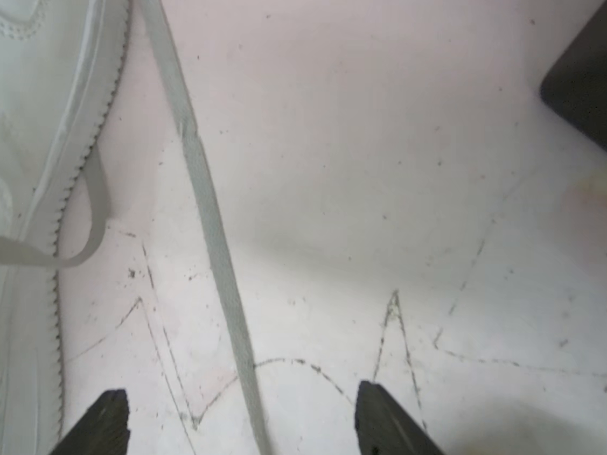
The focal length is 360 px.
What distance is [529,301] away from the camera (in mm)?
162

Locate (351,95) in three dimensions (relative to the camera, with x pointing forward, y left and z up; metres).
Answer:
(0.153, -0.019, 0.052)

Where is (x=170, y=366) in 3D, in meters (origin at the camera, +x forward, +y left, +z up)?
(0.154, 0.059, -0.056)

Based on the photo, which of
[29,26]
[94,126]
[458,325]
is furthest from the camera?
[458,325]

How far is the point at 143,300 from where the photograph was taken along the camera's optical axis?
0.498 feet

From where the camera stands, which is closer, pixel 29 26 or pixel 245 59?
pixel 29 26

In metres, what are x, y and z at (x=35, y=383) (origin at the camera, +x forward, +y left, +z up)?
(0.132, 0.107, -0.058)

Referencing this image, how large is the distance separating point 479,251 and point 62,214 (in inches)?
6.95

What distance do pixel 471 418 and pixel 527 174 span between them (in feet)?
0.304

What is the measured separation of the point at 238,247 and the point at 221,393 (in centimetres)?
5.9

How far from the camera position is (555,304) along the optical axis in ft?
0.534

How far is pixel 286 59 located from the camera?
0.494ft

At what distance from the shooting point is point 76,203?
0.147 meters

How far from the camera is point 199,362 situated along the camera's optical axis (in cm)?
15.5

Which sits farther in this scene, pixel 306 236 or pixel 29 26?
pixel 306 236

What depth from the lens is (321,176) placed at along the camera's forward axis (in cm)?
15.4

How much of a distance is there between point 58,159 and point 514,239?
178 mm

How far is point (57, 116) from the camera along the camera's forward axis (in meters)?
0.111

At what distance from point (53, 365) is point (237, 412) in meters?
0.082

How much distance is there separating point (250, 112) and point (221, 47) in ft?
0.098

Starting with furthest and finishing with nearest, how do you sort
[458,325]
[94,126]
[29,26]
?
1. [458,325]
2. [94,126]
3. [29,26]

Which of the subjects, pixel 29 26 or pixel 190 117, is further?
pixel 190 117

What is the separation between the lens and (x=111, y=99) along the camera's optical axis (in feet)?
0.480
